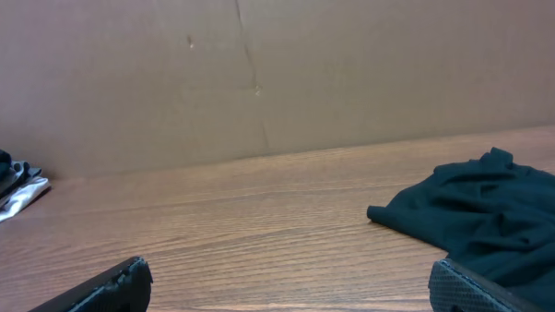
Approach-axis distance from fingertips to the black garment at column 493, row 210, please.
(1) 41.6 cm (2) 22.1 cm

2

how far left or right do the fingers have to go to be in line with the black garment at column 493, row 210
(1) right: 23.6 cm (2) left: 23.6 cm

1

